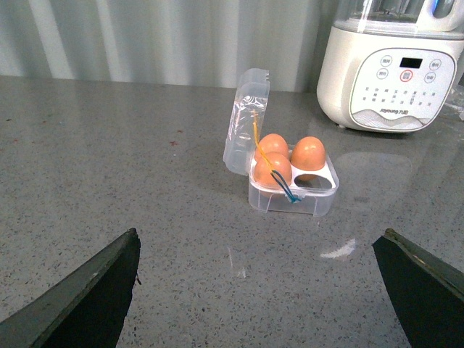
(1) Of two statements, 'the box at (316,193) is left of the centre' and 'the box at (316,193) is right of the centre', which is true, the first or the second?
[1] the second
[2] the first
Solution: [1] the second
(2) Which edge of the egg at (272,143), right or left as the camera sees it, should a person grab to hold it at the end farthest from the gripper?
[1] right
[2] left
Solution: [1] right
